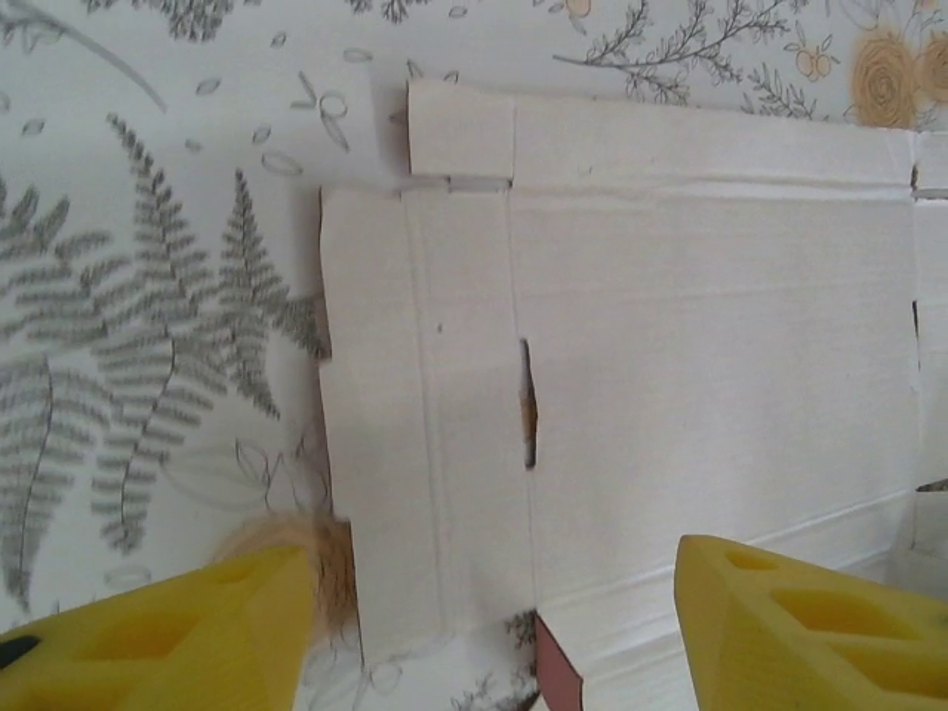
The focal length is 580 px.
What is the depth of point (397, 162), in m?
0.157
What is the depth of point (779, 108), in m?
0.214
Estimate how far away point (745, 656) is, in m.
0.069
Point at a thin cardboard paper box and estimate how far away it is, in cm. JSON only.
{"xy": [705, 274], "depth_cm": 20.3}
